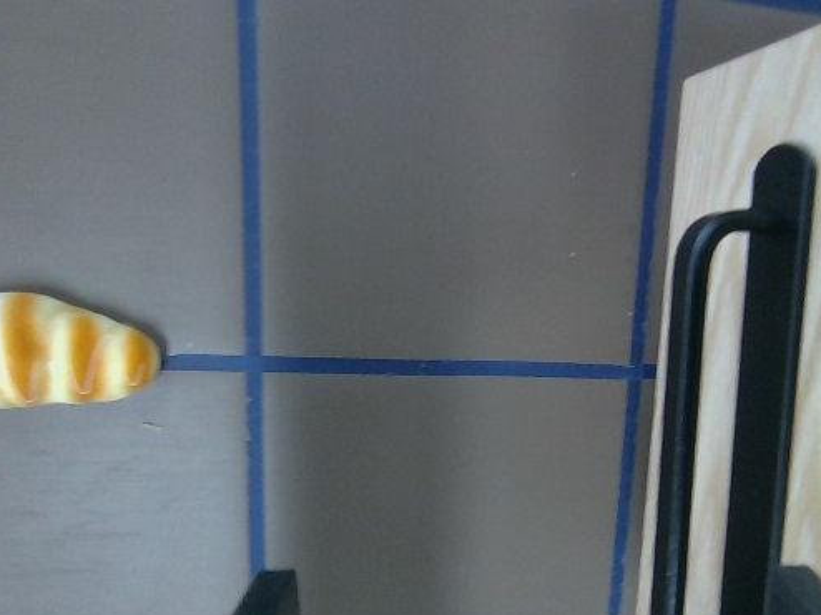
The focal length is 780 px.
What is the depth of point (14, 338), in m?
0.403
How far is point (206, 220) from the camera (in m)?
0.436
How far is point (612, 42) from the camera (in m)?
0.461
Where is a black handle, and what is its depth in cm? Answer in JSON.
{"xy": [785, 175], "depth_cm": 29.4}
